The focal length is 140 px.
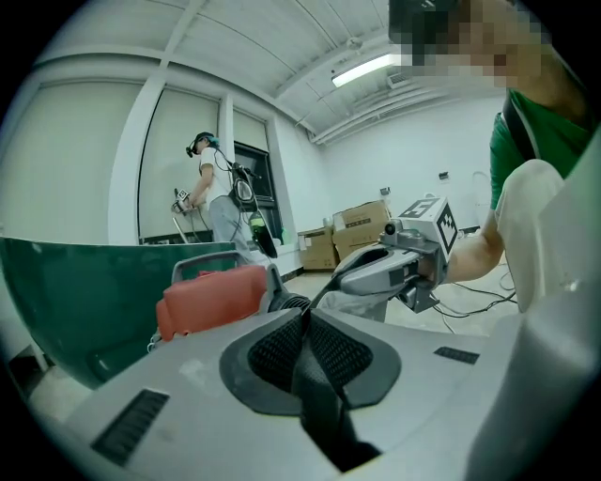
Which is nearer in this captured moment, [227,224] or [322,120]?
[227,224]

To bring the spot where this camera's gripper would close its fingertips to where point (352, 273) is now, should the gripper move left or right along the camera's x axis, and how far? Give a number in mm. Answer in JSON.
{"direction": "right", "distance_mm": 49}

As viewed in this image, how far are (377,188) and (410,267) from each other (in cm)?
283.2

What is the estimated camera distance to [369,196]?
2555 mm

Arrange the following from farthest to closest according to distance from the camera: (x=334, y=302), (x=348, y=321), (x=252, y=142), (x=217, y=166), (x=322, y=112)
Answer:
1. (x=322, y=112)
2. (x=252, y=142)
3. (x=217, y=166)
4. (x=334, y=302)
5. (x=348, y=321)

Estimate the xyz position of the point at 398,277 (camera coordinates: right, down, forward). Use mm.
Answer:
(109, 43, 141)

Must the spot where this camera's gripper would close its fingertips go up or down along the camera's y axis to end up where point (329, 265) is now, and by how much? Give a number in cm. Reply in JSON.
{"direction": "down", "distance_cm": 23.2}

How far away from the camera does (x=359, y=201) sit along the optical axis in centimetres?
267.6

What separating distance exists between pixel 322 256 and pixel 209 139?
159.7 cm

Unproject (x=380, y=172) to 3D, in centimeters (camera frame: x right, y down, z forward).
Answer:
(148.9, -129.7, 235.6)

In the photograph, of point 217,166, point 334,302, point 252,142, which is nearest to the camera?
point 334,302

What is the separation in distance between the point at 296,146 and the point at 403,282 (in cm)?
269.1

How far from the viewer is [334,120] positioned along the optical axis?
242.6cm

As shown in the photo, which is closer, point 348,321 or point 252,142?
point 348,321

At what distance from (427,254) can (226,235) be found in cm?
101.2

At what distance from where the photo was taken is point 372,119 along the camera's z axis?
7.082 feet

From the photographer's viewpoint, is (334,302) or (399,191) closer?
(334,302)

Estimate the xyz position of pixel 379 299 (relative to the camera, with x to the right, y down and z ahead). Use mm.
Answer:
(87, 67, 142)

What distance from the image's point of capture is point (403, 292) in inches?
6.63

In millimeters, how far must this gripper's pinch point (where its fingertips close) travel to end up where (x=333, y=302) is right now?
37

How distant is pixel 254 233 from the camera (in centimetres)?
100.6

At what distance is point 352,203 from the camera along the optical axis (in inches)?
108.54

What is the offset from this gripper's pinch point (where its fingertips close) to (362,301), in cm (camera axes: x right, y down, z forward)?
(5.5, 1.1, 2.8)

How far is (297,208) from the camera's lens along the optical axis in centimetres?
195.7

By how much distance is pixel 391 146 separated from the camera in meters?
2.14

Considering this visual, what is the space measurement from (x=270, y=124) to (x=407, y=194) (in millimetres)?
2630

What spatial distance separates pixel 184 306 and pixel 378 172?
10.119ft
